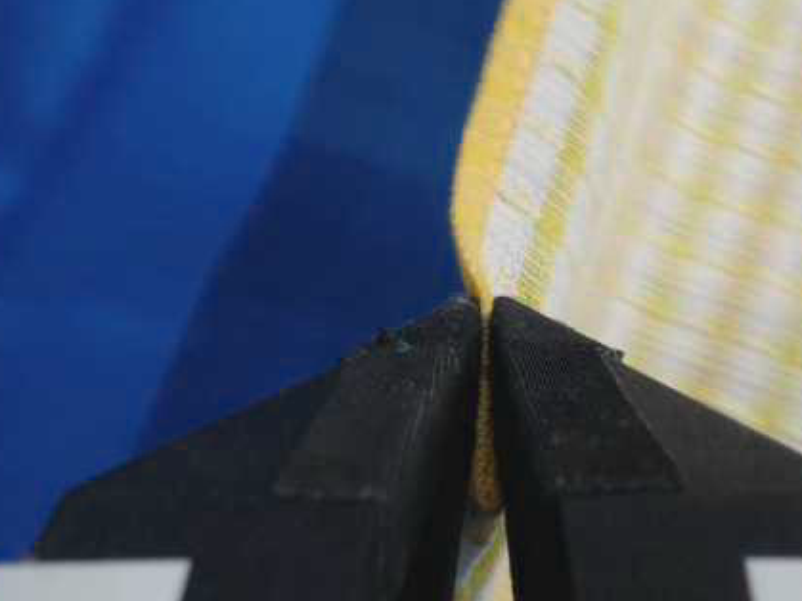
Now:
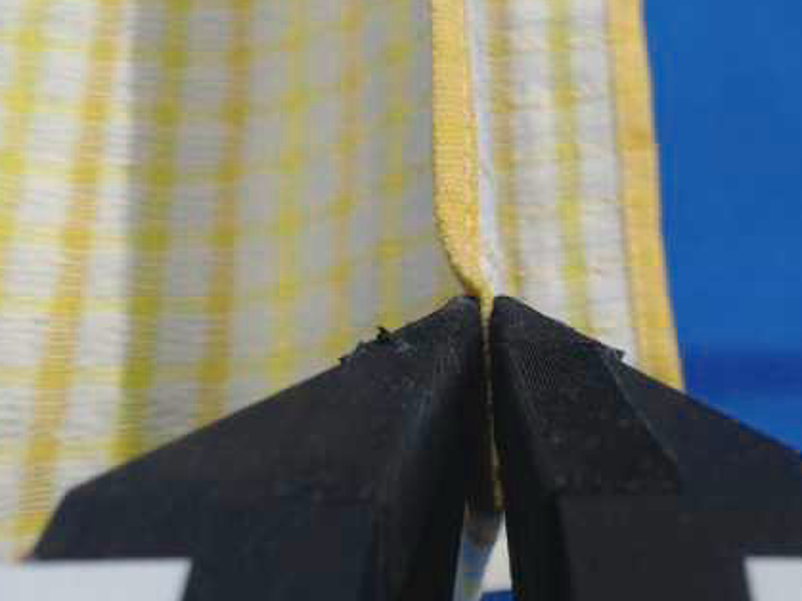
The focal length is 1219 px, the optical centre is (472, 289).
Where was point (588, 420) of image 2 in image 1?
on the gripper
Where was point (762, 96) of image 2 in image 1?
out of view
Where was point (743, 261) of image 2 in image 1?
out of view
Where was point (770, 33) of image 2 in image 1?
out of view
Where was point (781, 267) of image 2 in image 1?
out of view
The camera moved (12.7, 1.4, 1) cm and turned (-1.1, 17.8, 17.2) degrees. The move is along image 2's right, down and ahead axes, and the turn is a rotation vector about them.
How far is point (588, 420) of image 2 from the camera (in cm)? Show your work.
Same point in image 1: it moves with the camera, so can't triangulate
Depth by eye ≈ 9.7 cm
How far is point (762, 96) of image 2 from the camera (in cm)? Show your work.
Same point in image 1: out of view, so can't triangulate
Depth by eye ≈ 26.1 cm
